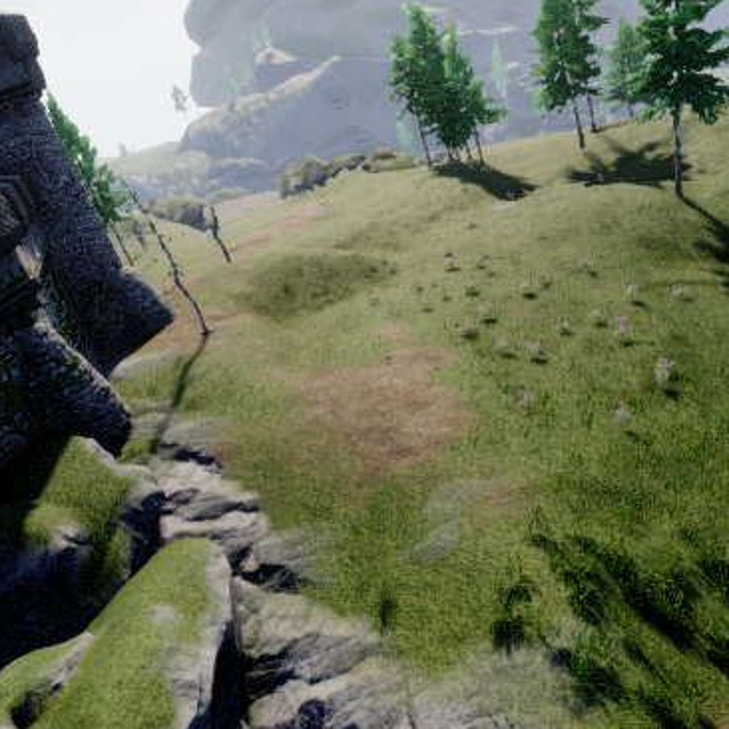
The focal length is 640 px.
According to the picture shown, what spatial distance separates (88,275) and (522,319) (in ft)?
69.5

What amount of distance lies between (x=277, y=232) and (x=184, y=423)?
3214 cm

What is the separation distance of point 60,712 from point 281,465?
9389mm

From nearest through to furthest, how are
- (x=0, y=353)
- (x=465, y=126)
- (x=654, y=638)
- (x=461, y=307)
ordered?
(x=654, y=638)
(x=0, y=353)
(x=461, y=307)
(x=465, y=126)

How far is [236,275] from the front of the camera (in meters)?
35.8

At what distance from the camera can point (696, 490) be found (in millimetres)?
17886

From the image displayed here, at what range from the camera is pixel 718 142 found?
142 ft

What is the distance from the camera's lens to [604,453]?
61.2 ft

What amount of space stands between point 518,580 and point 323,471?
7684 millimetres

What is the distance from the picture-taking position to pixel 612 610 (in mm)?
13557

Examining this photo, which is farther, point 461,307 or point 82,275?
point 82,275

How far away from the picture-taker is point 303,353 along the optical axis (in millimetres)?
28219

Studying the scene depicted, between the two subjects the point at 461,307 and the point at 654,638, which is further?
the point at 461,307

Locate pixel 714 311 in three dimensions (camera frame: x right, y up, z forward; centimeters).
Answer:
(1410, 225, 2648)

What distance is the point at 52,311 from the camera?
86.8 ft

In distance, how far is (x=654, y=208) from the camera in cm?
3409

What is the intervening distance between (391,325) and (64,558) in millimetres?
15470

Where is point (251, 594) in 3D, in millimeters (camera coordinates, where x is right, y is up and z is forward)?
(-3104, -6191, 17762)

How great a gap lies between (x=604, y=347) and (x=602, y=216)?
12.8 metres

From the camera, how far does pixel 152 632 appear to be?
14.4 m

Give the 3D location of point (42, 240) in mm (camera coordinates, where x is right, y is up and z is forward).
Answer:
(-14569, 5686, 27755)

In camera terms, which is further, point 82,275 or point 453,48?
point 453,48

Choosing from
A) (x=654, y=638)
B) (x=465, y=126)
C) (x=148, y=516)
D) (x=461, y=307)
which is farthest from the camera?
(x=465, y=126)
